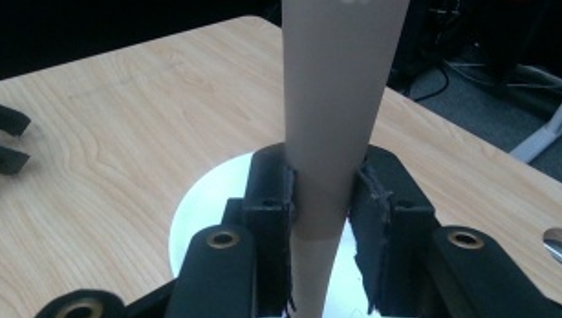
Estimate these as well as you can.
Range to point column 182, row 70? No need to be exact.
It's about 52 centimetres away.

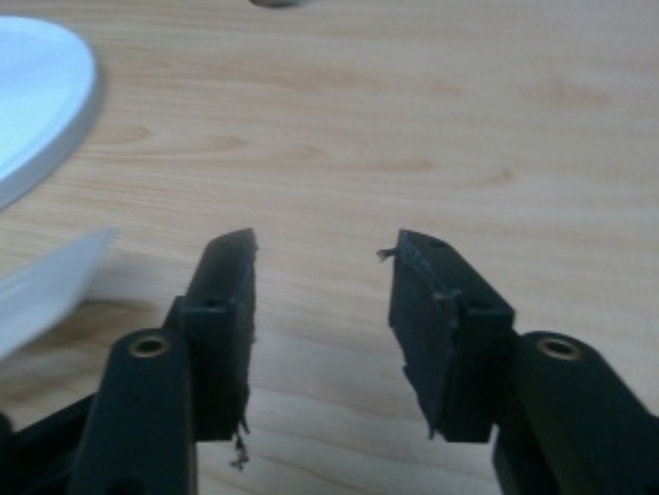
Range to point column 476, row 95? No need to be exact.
It's about 24 centimetres away.

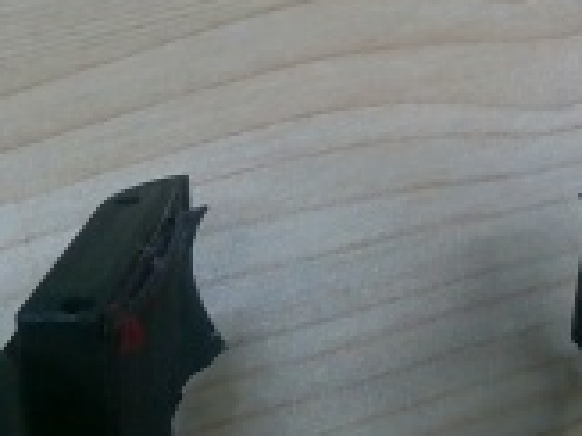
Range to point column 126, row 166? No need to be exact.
It's about 14 centimetres away.

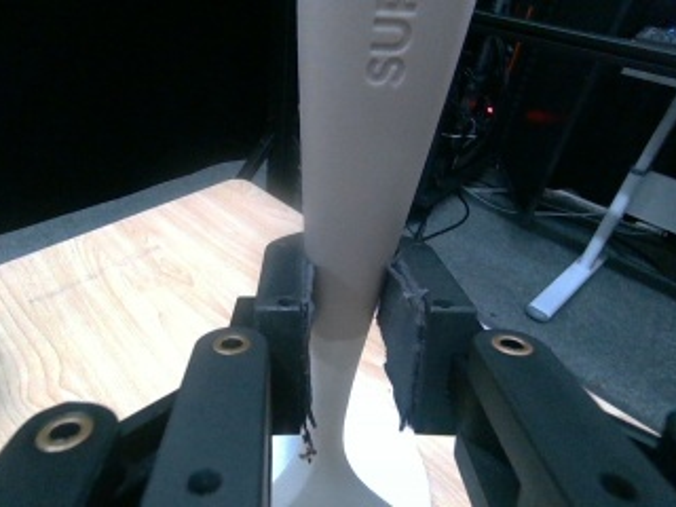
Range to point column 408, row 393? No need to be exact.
It's about 8 centimetres away.

